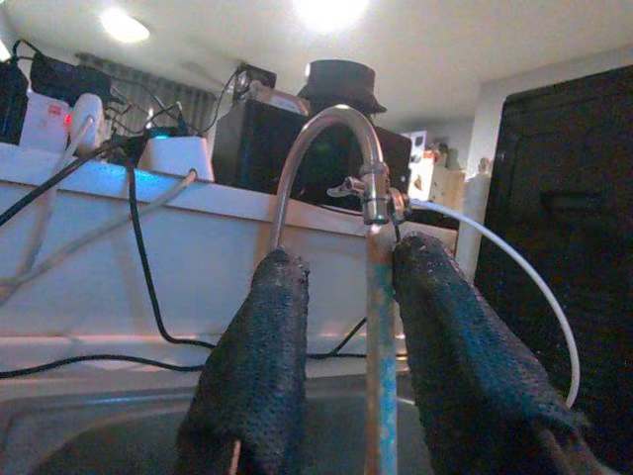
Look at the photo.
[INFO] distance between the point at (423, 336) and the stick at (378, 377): 3.5 centimeters.
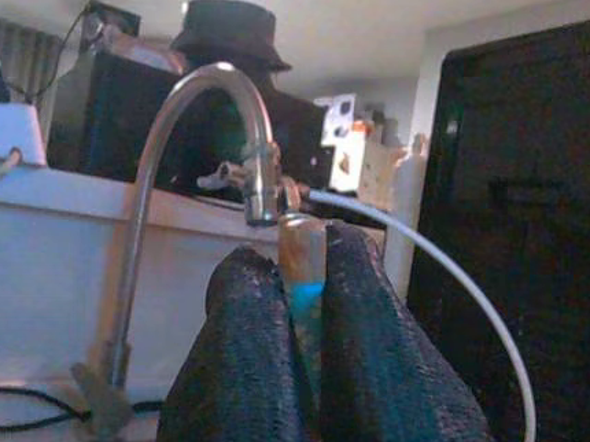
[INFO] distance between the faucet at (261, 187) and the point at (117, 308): 21.4 centimeters.
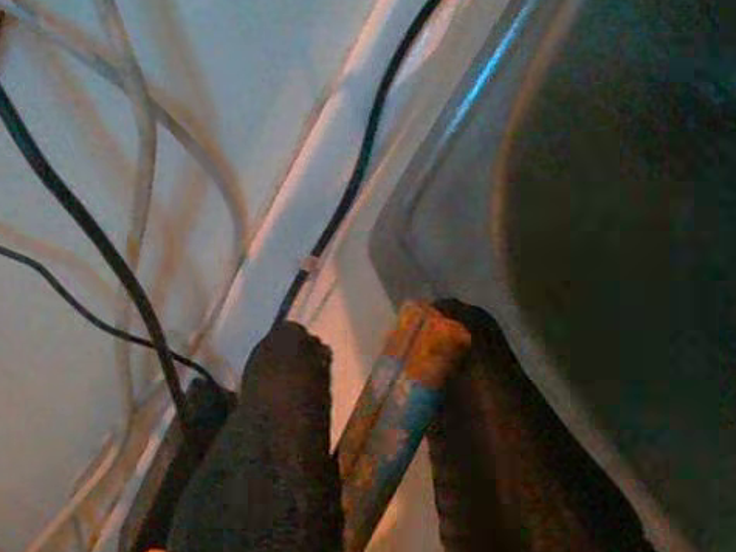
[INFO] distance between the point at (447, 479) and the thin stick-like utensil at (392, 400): 1.2 centimeters.
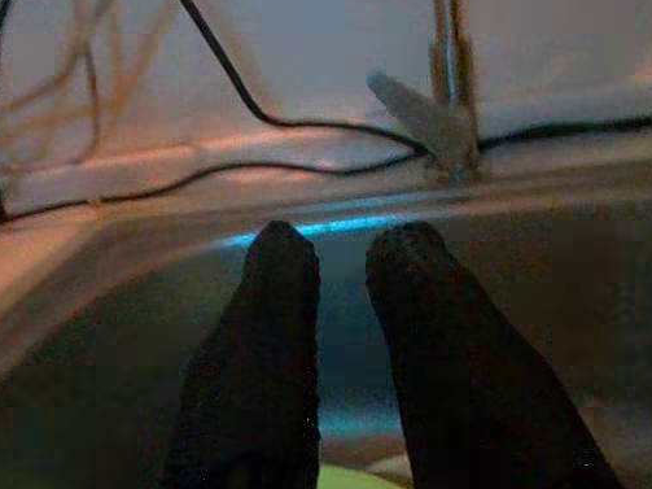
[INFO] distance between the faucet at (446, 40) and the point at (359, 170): 11.2 centimeters.
